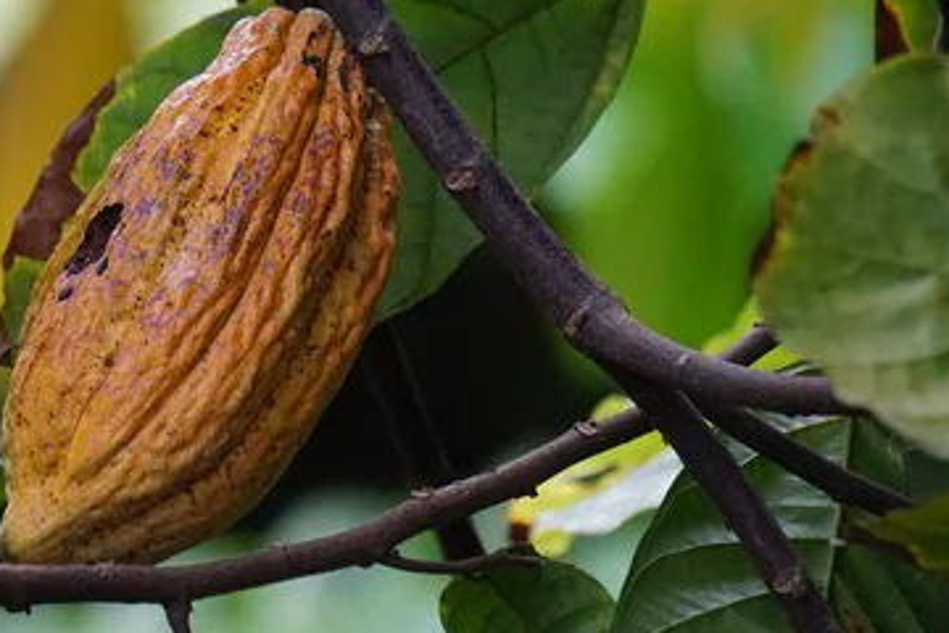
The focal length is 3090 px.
The large green leaf seen at (483, 51) sits 97.5 centimetres from the camera.
Of the spot at pixel (873, 286) and the spot at pixel (228, 404), the one farther from the camera is the spot at pixel (228, 404).
The yellow cacao pod seen at (201, 304) has a depth from the camera of 81.5 centimetres.
Measured from the camera, the spot at pixel (684, 534) is 83.7 centimetres away.
In this image, the depth of the spot at pixel (217, 325) is roughly 81.5 centimetres.
